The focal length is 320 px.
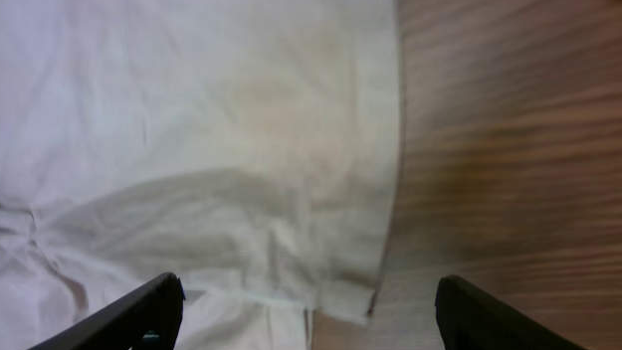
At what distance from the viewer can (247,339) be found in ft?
0.862

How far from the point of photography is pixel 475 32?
0.578ft

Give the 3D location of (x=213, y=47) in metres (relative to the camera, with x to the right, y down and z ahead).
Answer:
(-0.071, -0.093, 0.234)

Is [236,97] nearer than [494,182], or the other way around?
[494,182]

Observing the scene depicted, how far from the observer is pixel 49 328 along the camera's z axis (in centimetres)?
35.6

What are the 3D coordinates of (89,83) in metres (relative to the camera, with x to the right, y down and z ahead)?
(-0.197, -0.082, 0.282)

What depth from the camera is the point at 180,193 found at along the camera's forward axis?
0.865 ft

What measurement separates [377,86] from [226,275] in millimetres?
185

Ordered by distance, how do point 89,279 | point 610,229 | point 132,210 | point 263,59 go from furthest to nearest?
point 89,279, point 132,210, point 263,59, point 610,229

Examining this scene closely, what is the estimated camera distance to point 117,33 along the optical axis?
10.33 inches

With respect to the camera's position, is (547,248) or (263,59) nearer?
(547,248)

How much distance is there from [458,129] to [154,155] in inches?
9.07

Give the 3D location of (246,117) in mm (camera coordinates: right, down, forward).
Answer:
(-47, -41, 233)

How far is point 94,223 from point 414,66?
31.4cm

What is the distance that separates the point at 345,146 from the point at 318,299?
11.3 cm

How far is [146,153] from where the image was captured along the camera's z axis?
27.0 cm

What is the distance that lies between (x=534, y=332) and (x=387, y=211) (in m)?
0.147

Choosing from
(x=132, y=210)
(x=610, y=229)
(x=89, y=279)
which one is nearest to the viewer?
(x=610, y=229)

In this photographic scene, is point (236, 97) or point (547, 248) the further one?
point (236, 97)

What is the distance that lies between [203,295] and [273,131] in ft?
0.506

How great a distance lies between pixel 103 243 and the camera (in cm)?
30.5

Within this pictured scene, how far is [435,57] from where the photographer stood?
0.185 meters

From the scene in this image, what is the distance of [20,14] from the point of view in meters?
0.300
